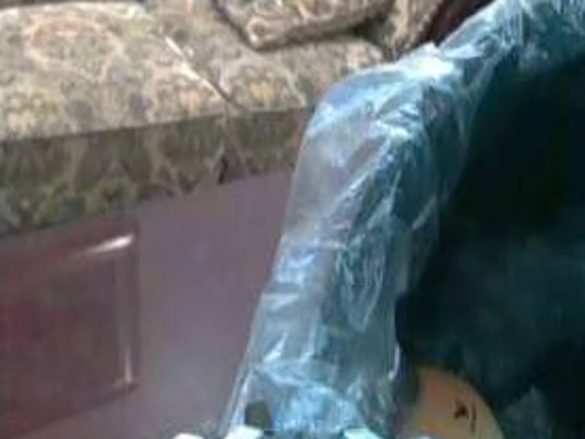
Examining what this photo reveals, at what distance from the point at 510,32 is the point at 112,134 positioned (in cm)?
127.9

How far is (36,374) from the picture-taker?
33.26 inches

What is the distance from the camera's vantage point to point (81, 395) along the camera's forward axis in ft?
2.728

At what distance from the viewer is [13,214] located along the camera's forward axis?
4.553 ft

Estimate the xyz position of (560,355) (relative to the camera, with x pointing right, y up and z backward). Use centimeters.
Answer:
(11.6, -4.4, -30.6)

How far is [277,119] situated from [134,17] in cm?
49.9

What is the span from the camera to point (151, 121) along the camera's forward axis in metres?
1.488

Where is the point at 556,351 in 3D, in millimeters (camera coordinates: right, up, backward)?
(114, -43, -306)

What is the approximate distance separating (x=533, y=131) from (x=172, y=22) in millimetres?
1720

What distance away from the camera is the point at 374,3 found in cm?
189.5

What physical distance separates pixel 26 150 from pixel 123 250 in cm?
44.2

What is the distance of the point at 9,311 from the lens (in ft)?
3.024

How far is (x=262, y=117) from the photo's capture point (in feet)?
5.396

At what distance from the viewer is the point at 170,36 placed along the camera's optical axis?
5.959ft

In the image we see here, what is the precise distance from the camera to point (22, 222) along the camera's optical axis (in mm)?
1406

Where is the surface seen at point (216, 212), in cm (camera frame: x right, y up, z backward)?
(-13.0, 1.1, -115.3)
